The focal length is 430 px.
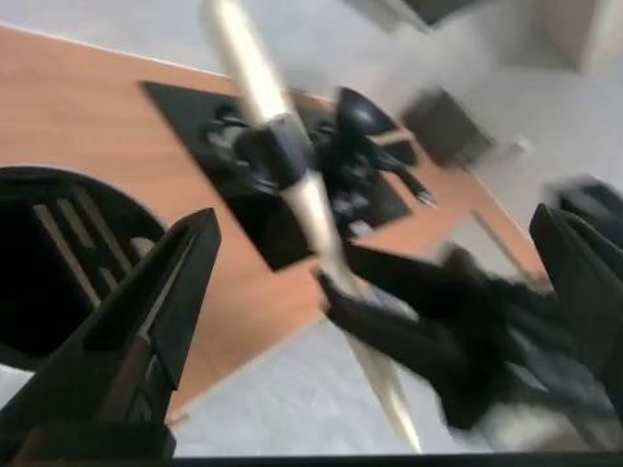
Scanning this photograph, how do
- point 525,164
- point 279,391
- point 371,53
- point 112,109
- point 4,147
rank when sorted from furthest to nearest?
1. point 525,164
2. point 279,391
3. point 371,53
4. point 112,109
5. point 4,147

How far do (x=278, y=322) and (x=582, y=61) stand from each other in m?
1.768

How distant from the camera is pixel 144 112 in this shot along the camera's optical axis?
2.415 ft

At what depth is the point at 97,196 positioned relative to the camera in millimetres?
288

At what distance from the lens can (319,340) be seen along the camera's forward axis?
1865 mm

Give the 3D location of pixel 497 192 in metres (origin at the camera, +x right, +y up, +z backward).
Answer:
(0.943, 0.207, -2.062)

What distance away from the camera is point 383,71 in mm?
1380

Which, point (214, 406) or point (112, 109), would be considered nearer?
point (112, 109)

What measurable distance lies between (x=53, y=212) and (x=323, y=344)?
5.596 feet

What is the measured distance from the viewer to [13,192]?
0.252 metres

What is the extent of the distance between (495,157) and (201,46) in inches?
63.28

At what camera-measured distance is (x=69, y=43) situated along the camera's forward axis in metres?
0.716

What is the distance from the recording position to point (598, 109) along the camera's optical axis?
5.860 ft

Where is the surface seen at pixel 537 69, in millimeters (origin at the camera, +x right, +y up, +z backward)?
(1055, 765, -1879)

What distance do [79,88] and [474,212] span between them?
1575 millimetres

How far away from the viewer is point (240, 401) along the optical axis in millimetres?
1454

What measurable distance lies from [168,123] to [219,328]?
393 mm

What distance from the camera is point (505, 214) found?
205.4 centimetres

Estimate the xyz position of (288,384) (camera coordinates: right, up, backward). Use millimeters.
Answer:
(-84, -585, -1639)

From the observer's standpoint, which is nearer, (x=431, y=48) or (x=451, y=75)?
(x=431, y=48)

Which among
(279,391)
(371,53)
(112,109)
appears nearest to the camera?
(112,109)

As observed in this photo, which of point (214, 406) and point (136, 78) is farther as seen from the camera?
point (214, 406)

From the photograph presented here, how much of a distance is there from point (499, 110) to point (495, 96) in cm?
7.2
